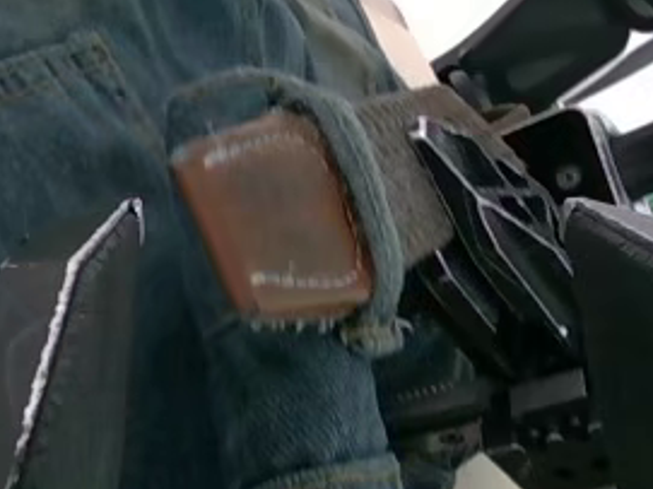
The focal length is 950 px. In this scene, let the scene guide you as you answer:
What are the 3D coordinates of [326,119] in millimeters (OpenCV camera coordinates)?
(0, -22, 164)

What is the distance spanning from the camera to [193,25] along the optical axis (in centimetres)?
30.9

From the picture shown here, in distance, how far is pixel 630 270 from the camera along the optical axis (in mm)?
86

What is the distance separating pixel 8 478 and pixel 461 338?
168mm

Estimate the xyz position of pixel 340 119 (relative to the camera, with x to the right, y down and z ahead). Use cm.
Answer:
(0.2, -2.2, 16.6)

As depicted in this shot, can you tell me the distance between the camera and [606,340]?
0.303 ft

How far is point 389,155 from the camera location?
186mm

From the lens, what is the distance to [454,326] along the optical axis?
0.708 ft

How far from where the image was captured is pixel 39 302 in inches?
2.88

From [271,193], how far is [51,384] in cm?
9.4

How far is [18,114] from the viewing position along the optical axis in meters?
0.195

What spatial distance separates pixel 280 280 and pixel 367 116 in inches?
1.79

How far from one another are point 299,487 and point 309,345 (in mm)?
26

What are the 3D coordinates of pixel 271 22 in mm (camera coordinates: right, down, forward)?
(-23, -91, 384)

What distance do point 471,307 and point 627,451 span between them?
122mm

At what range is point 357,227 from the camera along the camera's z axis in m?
0.167

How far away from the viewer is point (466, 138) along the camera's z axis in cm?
21.6
